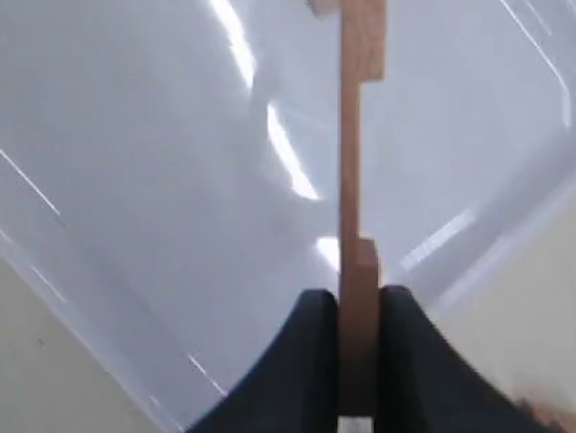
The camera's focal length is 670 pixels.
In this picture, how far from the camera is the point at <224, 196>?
Maybe 0.223 meters.

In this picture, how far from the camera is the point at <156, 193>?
Maybe 0.221 meters.

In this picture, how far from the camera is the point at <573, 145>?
Maybe 0.228 meters.

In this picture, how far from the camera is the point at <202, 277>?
Maybe 0.225 meters.

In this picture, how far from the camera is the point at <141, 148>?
Maybe 0.219 meters.

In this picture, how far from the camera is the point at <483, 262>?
Maybe 0.226 meters.

